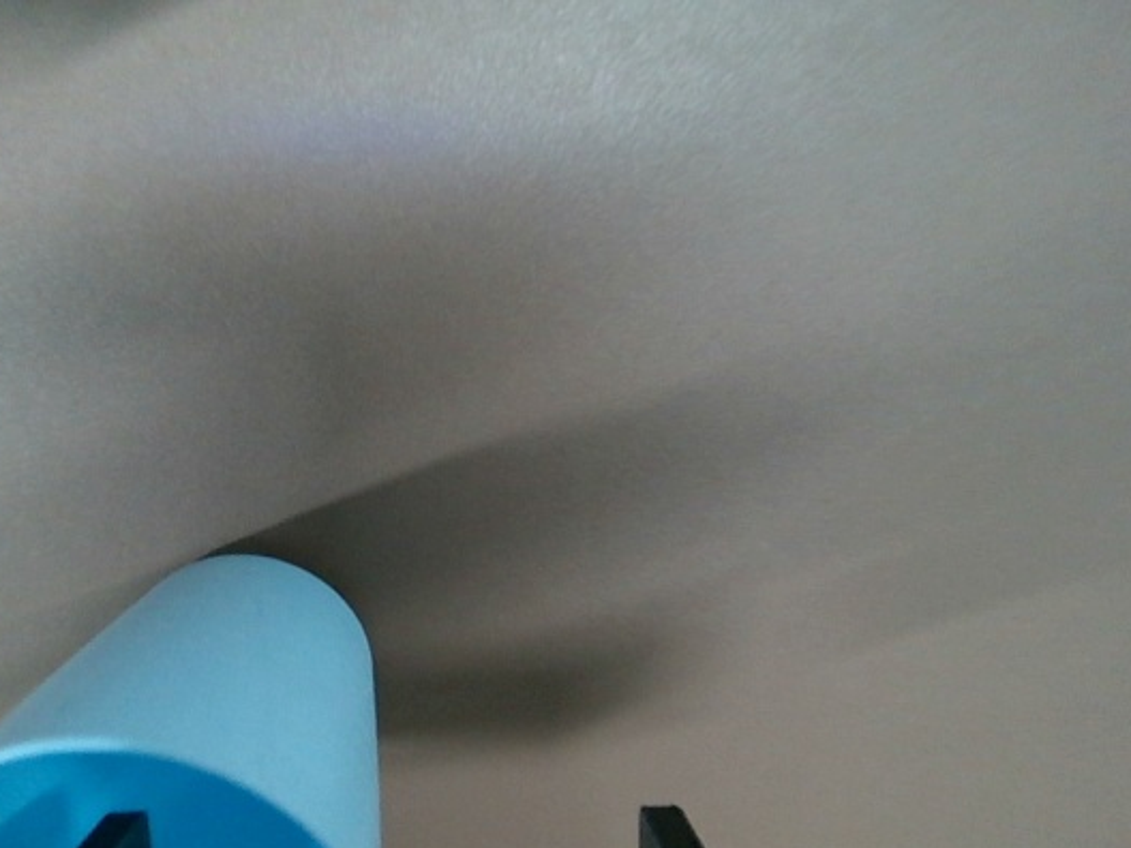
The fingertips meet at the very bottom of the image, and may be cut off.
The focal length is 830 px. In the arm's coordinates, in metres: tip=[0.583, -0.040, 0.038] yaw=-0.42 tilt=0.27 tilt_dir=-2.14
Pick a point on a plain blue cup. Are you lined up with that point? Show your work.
Plain blue cup: at (217, 712)
Where the gripper would land: (398, 818)
Error right in the picture ≈ -0.025 m
Error up in the picture ≈ 0.040 m
Picture right, in the arm's axes = (cos(yaw), sin(yaw)) = (cos(-0.42), sin(-0.42)) = (0.913, -0.408)
Picture up, in the arm's axes = (-sin(yaw), cos(yaw)) = (0.408, 0.913)
Move = error right * picture right + error up * picture up = -0.025 * (0.913, -0.408) + 0.040 * (0.408, 0.913) = (-0.007, 0.047) m
Target = tip + move = (0.583, -0.040) + (-0.007, 0.047) = (0.576, 0.007) m
Distance to move = sqrt((-0.007)^2 + 0.047^2) = 0.048 m
Lined up (within 0.02 m)? 0.048 >= 0.02, so no
